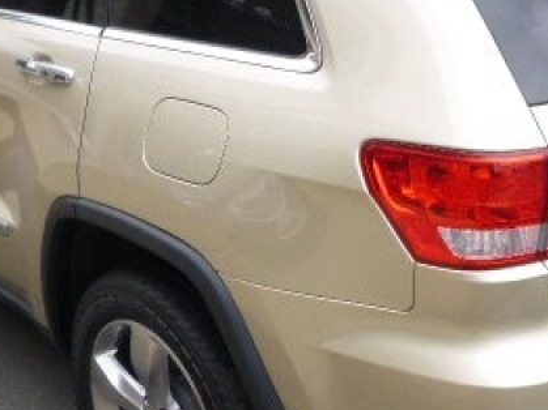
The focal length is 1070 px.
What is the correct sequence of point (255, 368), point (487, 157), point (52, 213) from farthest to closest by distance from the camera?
1. point (52, 213)
2. point (255, 368)
3. point (487, 157)

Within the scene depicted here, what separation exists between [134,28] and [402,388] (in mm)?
1102

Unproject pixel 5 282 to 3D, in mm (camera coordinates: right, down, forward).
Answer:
(-791, 228, 3197)

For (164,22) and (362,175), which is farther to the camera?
(164,22)

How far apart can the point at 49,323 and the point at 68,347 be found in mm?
102

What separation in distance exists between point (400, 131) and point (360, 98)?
12 cm

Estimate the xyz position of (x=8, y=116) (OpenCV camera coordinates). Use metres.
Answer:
(-0.72, -0.24, 2.90)

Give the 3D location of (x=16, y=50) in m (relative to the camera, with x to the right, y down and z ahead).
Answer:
(-0.69, -0.41, 2.85)

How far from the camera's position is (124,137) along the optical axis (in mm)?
2427

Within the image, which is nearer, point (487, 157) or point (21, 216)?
point (487, 157)

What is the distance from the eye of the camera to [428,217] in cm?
191

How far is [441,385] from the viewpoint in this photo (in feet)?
6.30

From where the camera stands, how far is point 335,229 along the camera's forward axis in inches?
78.9

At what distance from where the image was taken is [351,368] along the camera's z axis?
204 centimetres

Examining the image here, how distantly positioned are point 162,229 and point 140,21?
527 millimetres

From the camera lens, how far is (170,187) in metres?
2.30

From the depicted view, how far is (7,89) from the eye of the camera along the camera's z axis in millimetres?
2883

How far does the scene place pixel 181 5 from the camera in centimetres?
244

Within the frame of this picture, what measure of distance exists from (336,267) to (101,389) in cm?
101

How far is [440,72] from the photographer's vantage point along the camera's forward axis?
1.90m

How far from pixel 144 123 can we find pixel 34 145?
53cm

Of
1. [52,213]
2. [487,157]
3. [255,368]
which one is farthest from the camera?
[52,213]
